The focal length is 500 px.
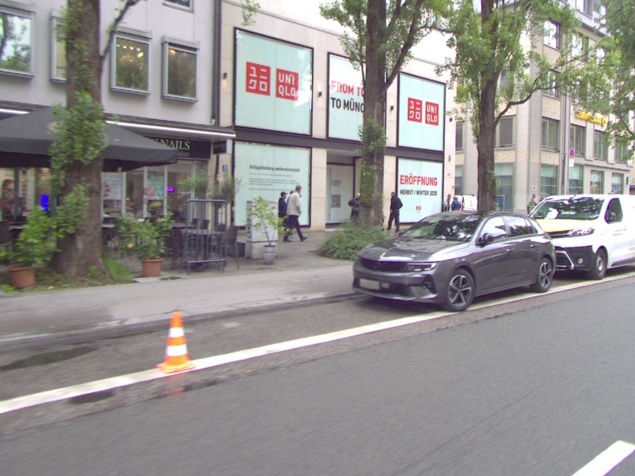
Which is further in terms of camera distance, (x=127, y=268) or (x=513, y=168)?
(x=513, y=168)

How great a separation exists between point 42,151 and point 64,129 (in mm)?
1015

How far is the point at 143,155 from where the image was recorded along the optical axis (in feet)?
34.2

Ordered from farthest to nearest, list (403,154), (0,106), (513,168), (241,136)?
(513,168), (403,154), (241,136), (0,106)

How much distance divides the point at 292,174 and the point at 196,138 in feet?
14.9

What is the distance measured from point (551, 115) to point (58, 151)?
33.6 m

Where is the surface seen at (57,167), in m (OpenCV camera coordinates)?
(-4.59, -1.20, 8.90)

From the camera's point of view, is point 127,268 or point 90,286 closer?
point 90,286

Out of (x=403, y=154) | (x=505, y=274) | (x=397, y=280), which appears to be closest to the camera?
(x=397, y=280)

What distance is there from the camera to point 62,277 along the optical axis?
8848mm

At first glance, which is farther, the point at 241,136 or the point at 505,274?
the point at 241,136

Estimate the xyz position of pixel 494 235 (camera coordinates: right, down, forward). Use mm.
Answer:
(2927, -43, 8315)

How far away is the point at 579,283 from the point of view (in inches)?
395

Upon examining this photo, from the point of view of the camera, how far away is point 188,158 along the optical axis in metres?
18.0

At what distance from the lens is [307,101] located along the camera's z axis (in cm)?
2092

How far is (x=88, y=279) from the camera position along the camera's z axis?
9020 mm

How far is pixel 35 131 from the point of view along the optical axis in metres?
9.50

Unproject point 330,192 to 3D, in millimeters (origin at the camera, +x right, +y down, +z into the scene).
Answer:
(658, -2190, 24750)

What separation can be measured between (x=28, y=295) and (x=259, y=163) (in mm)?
12790

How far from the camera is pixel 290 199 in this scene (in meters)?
16.9

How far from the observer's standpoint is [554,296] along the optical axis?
27.7 ft

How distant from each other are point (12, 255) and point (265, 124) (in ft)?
41.9

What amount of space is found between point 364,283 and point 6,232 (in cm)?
725
